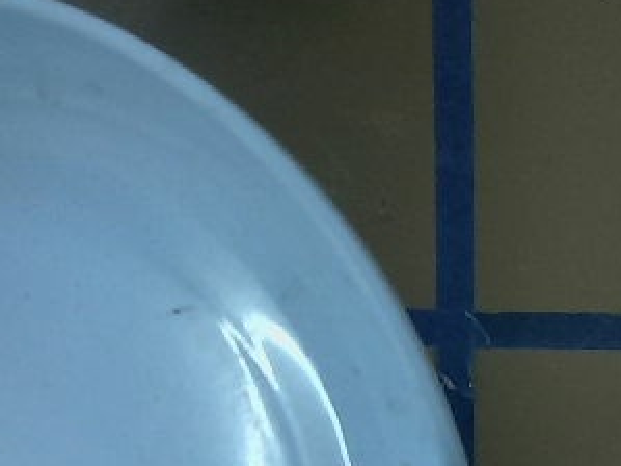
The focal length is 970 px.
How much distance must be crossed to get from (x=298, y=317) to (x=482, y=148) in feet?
0.302

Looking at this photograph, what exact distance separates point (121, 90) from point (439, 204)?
105mm

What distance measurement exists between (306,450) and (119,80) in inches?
2.86

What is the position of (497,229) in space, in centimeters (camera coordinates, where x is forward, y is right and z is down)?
(24.5, 4.8, -0.1)

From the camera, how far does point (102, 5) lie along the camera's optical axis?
259mm

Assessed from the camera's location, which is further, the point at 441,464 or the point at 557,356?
the point at 557,356

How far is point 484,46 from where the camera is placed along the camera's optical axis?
9.42 inches

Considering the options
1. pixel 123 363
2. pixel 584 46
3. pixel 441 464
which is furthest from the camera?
pixel 584 46

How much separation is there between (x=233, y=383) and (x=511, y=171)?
10.1 cm

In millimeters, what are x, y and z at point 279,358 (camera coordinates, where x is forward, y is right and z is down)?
(175, -6, 23)

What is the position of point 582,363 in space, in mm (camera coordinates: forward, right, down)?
(246, 71, 34)

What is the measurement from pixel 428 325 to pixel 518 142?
0.174ft

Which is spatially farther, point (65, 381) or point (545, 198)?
point (545, 198)

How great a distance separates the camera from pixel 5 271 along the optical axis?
0.183 meters

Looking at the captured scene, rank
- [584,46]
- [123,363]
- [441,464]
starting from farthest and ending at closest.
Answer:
[584,46] → [123,363] → [441,464]

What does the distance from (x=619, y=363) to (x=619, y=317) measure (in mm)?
12

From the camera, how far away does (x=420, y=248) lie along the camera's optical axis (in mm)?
250

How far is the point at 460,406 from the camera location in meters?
0.254

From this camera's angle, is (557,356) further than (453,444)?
Yes

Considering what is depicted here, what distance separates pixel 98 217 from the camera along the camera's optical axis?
17.7 centimetres

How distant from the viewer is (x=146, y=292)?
7.02 inches

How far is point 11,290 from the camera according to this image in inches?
7.23

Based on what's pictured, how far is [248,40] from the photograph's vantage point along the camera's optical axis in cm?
25.2
